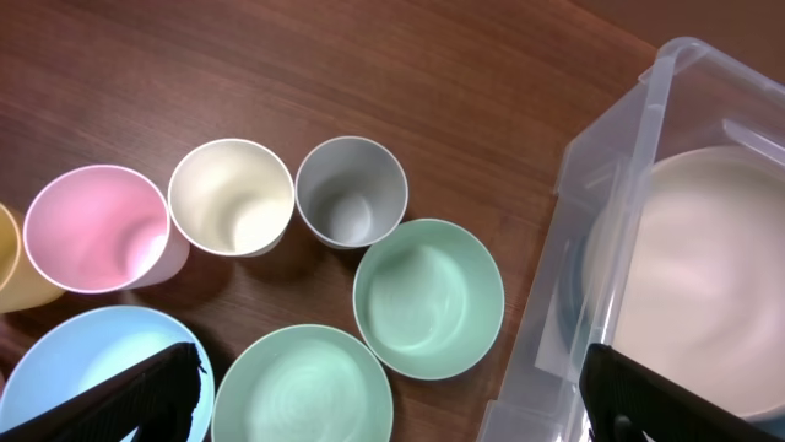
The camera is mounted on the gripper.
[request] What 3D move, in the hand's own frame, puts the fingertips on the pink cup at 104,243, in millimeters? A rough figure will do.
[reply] 209 mm left, 68 mm down, 180 mm forward.
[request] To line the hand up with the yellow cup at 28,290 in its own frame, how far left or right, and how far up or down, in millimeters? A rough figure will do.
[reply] 219 mm left, 69 mm down.
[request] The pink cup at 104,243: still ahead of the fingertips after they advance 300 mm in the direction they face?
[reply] Nope.
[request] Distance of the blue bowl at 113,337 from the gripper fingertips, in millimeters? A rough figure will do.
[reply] 281 mm.
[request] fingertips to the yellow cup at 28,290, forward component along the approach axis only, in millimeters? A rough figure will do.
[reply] 124 mm.
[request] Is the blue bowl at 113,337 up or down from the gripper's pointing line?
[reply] Down.
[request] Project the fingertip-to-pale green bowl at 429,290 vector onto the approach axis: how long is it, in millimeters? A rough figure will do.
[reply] 216 mm.
